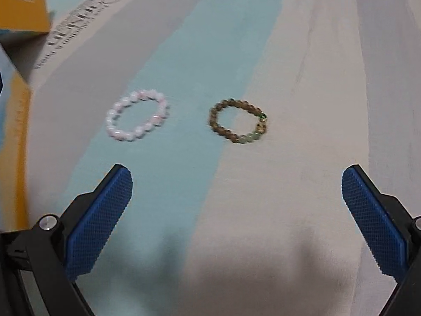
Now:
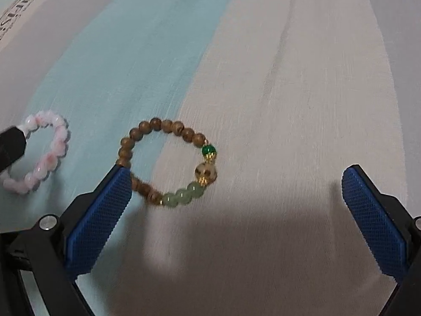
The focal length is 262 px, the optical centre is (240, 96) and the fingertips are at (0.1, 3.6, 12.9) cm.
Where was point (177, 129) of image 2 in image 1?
[244, 105]
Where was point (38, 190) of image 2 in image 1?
[143, 138]
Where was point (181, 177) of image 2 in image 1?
[247, 129]
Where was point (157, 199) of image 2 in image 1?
[235, 138]
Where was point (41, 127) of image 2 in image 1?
[143, 100]
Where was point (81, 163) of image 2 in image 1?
[181, 122]
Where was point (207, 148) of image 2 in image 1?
[261, 115]
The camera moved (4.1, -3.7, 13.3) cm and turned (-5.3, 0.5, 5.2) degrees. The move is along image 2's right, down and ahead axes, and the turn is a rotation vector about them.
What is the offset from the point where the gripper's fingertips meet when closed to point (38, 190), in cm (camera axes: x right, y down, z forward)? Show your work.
Same point in image 1: (143, 138)
Lens distortion: too large to triangulate
Estimated depth ≈ 13.5 cm
Right of the camera ≈ -14.2 cm
Down from the camera ≈ 6.6 cm
Offset = (right, down, depth) − fingertips = (-14.2, 6.6, 13.5) − (0.1, 3.6, 12.9) = (-14.3, 3.0, 0.6) cm
Would the fingertips close on that exact spot? no
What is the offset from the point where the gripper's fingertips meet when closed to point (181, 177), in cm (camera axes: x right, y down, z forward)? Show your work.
Same point in image 1: (247, 129)
Lens distortion: small
With the camera's turn undone = (247, 129) rotated by (5.3, -0.5, -5.2) degrees = (247, 104)
Shift in y = 104 − 177 = -73 px
Pixels from centre = 104 − 96 = 8 px
Depth = (focal length × move down − pixels from centre × move ahead) ÷ shift = (262 × (-3.7) − 8 × 13.3) ÷ (-73) = (-969.4 − 106.4) ÷ (-73) = -1075.8 ÷ (-73) = 14.7 cm
Right of the camera ≈ -3.5 cm
Down from the camera ≈ 4.8 cm
Offset = (right, down, depth) − fingertips = (-3.5, 4.8, 14.7) − (0.1, 3.6, 12.9) = (-3.6, 1.2, 1.8) cm
Would the fingertips close on that exact spot? no
